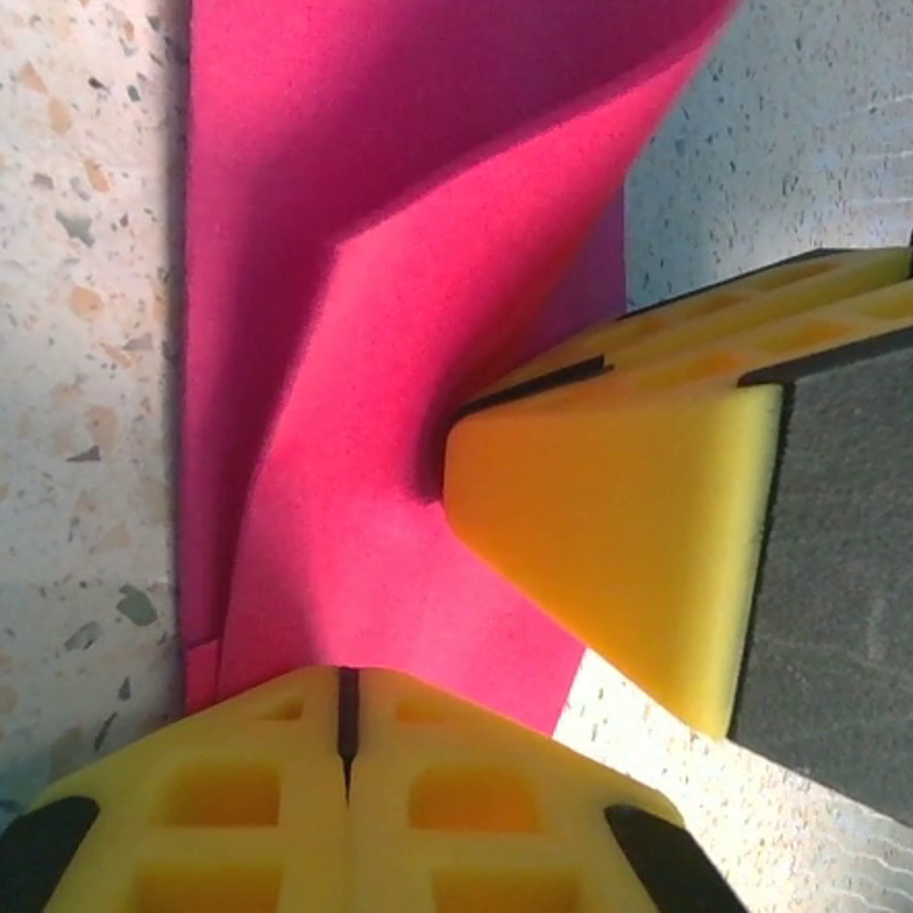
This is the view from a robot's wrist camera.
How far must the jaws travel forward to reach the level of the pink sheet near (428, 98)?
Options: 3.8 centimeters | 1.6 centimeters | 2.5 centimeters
3.8 centimeters

